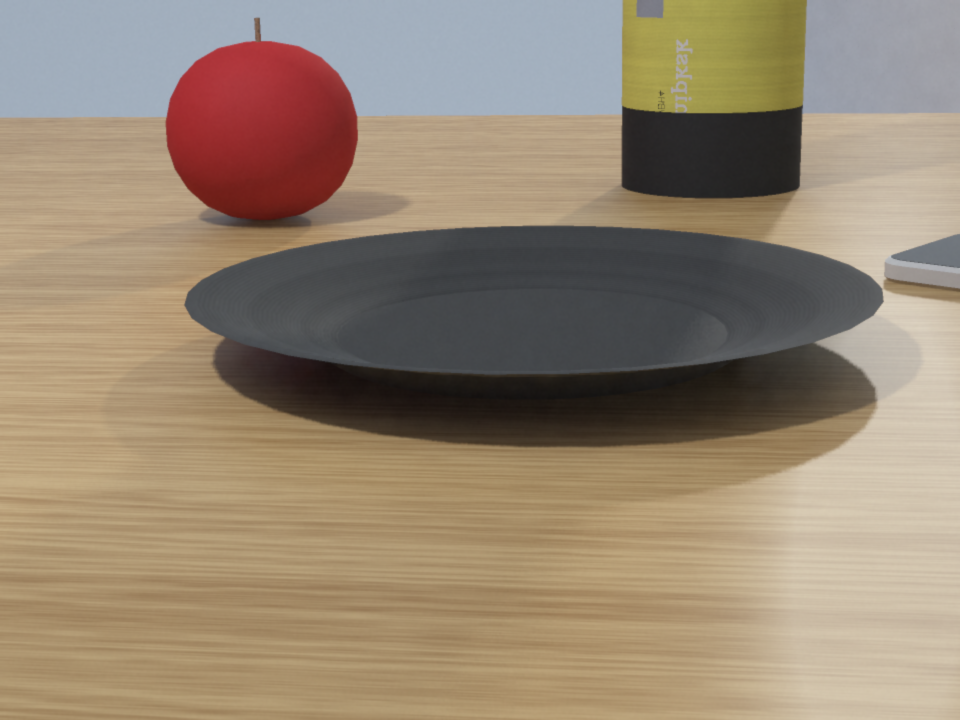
**Is the plate near <534, 307> nearer the camera than the surface at <591, 365>, or is it the reverse?**
the surface at <591, 365>

**How much distance separates the camera from the surface at <370, 131>? No need to be exact.**
approx. 1025 mm

**What's the range from the camera to the surface at <548, 221>? No need to be exact.**
approx. 669 mm

**The surface at <704, 161> or the surface at <322, 641>: which one is farther away from the camera?**
the surface at <704, 161>

**What's the camera's distance to the surface at <193, 316>? No need to be exact.**
approx. 422 mm

**Checking: how far is the surface at <693, 143> from my camera right now? No need to be exact.**
approx. 719 mm

**How far is it from the surface at <693, 143> over to the plate near <534, 307>? No need to be exact.**
approx. 259 mm

